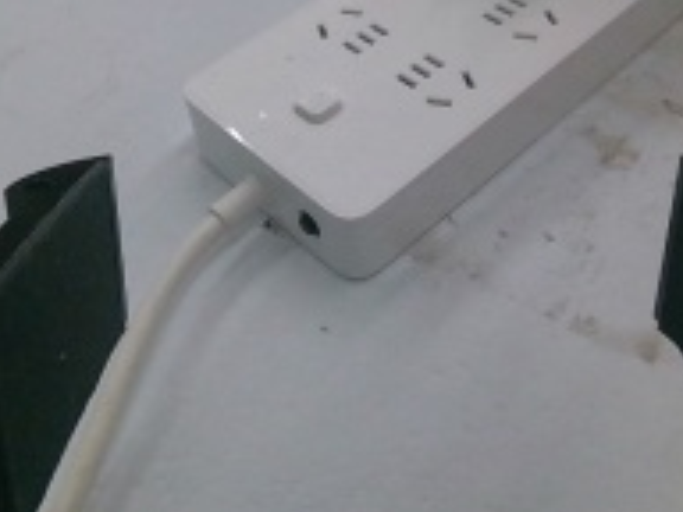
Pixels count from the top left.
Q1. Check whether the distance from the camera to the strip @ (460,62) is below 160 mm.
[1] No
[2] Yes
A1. 1

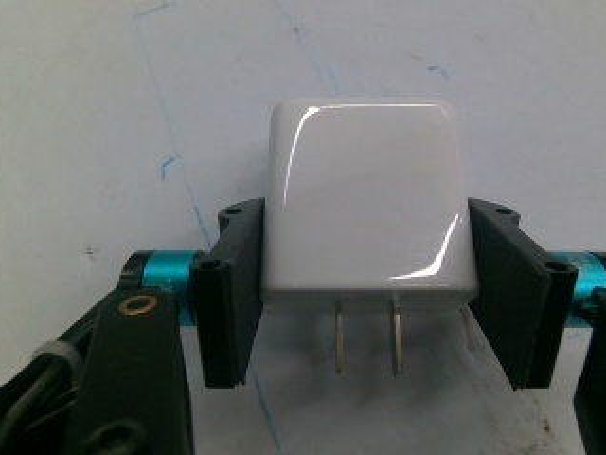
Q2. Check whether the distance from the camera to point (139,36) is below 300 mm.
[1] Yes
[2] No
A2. 1

